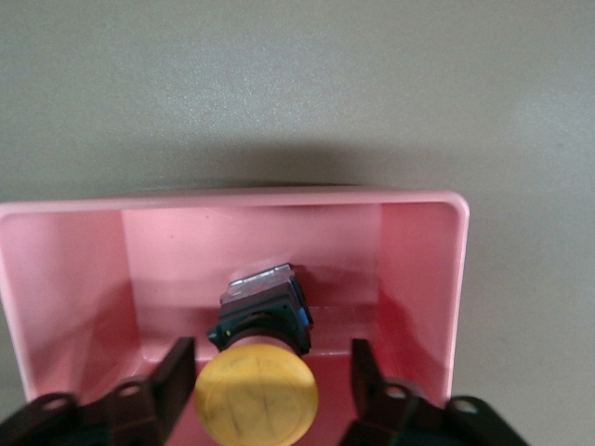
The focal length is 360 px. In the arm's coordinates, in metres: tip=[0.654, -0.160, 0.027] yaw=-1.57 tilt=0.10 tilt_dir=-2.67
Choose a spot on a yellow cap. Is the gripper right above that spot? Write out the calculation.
Yellow cap: pixel (255, 392)
Going straight down, the gripper lands at: (276, 326)
Gap right in the image ≈ -0.005 m
Gap up in the image ≈ 0.021 m (as if seen from straight overhead; perspective puts the point's pixel below the landing spot)
Image right, in the arm's axes = (cos(yaw), sin(yaw)) = (cos(-1.57), sin(-1.57)) = (0.001, -1.000)
Image up, in the arm's axes = (-sin(yaw), cos(yaw)) = (1.000, 0.001)
Move = gap right * image right + gap up * image up = -0.005 * (0.001, -1.000) + 0.021 * (1.000, 0.001) = (0.021, 0.005) m
Target = tip + move = (0.654, -0.160) + (0.021, 0.005) = (0.675, -0.155) m
Distance to move = sqrt(0.021^2 + 0.005^2) = 0.022 m
Lined up (within 0.02 m)? 0.022 >= 0.02, so no
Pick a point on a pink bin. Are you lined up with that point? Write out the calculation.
Pink bin: pixel (106, 279)
Going straight down, the gripper lands at: (276, 326)
Gap right in the image ≈ -0.073 m
Gap up in the image ≈ 0.037 m
Image right, in the arm's axes = (cos(yaw), sin(yaw)) = (cos(-1.57), sin(-1.57)) = (0.001, -1.000)
Image up, in the arm's axes = (-sin(yaw), cos(yaw)) = (1.000, 0.001)
Move = gap right * image right + gap up * image up = -0.073 * (0.001, -1.000) + 0.037 * (1.000, 0.001) = (0.037, 0.073) m
Target = tip + move = (0.654, -0.160) + (0.037, 0.073) = (0.691, -0.087) m
Distance to move = sqrt(0.037^2 + 0.073^2) = 0.082 m
Lined up (within 0.02 m)? 0.082 >= 0.02, so no
